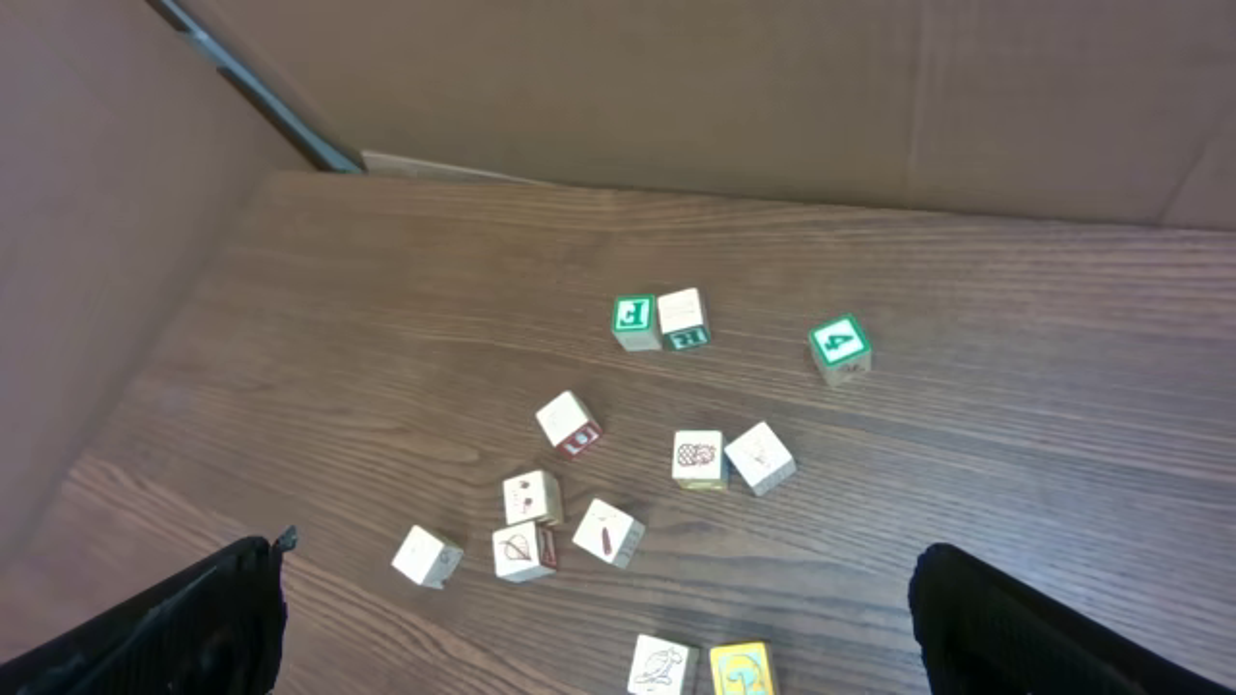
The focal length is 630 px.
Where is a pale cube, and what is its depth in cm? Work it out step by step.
Location: (607, 533)
Edges: (582, 519), (635, 548)
Span in the image = √((635 - 582)² + (548 - 519)²) = 60 px
True span ≈ 3.8 cm
Depth = focal length · true span / span in the image = 630 · 3.8 / 60 = 39.9 cm
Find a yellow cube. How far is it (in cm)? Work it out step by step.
Location: (740, 665)
Edges: (711, 667), (771, 667)
Span in the image = 771 - 711 = 60 px
True span ≈ 3.1 cm
Depth = focal length · true span / span in the image = 630 · 3.1 / 60 = 32.5 cm
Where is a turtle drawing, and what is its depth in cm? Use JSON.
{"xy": [663, 659], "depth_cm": 34.3}
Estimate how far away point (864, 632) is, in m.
0.34
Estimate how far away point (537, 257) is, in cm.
55.3
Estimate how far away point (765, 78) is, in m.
0.41
